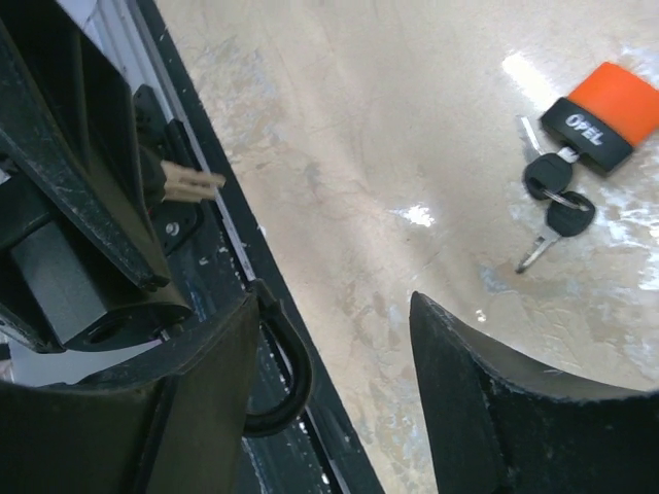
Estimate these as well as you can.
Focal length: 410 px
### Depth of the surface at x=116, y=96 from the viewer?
13.6cm

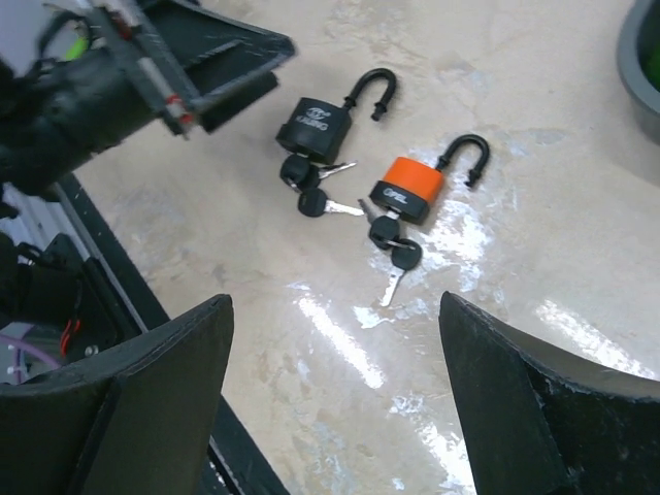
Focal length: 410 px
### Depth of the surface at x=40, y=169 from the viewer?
26.5cm

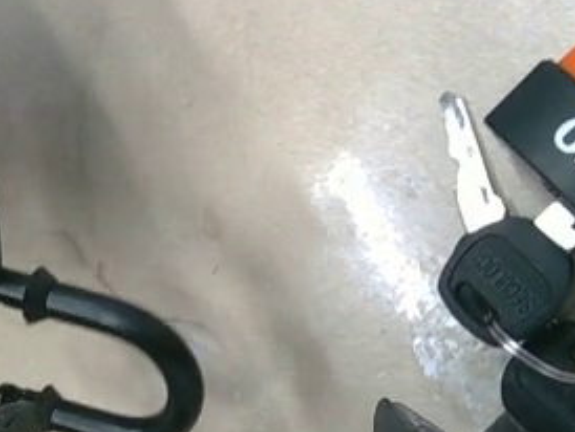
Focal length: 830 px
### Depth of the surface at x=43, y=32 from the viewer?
25.4cm

